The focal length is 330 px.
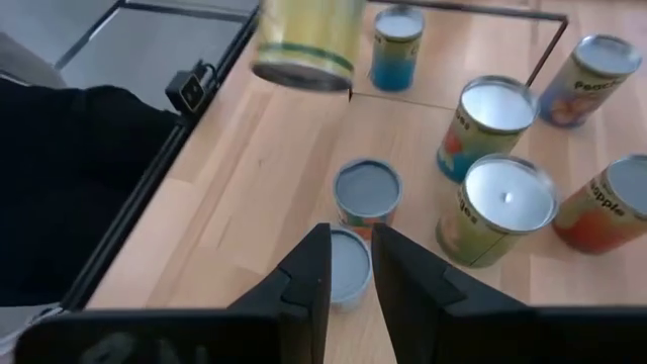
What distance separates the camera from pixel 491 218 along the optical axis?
246 millimetres

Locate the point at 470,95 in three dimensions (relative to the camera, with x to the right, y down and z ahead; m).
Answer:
(0.141, -0.082, 0.309)

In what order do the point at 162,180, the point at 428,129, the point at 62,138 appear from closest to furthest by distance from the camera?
the point at 428,129 → the point at 162,180 → the point at 62,138

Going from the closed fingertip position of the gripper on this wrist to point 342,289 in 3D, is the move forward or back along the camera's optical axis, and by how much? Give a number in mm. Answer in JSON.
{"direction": "forward", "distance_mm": 160}

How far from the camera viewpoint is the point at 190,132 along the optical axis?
500mm

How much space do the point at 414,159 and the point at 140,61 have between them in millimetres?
1966

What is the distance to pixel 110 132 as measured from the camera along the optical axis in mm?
630

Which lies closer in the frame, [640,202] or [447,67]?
[640,202]

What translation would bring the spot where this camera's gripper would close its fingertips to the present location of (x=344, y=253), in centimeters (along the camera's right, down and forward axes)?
(1.0, 4.4, 17.8)

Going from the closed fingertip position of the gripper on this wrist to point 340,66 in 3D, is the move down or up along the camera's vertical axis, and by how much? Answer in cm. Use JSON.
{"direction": "up", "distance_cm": 8.9}

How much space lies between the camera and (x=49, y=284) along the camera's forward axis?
22.20 inches

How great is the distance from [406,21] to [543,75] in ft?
0.799

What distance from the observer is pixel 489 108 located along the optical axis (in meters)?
0.298

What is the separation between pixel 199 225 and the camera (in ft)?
1.365

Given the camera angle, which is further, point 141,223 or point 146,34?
point 146,34

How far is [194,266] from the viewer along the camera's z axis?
390 mm

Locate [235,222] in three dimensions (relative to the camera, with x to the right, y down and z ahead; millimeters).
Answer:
(-108, 52, 414)

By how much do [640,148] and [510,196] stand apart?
32.1 centimetres

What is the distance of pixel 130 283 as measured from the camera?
1.265 ft

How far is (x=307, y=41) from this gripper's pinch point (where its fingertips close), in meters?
0.130

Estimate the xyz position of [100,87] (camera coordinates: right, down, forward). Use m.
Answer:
(-0.469, -0.201, 0.694)

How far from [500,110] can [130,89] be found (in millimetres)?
1906

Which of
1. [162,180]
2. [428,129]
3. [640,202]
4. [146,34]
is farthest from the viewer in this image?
[146,34]

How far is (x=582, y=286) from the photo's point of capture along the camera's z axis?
34.6cm

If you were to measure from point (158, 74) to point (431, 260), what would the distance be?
2.029 m

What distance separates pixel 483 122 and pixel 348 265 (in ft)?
0.564

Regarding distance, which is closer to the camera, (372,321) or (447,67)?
(372,321)
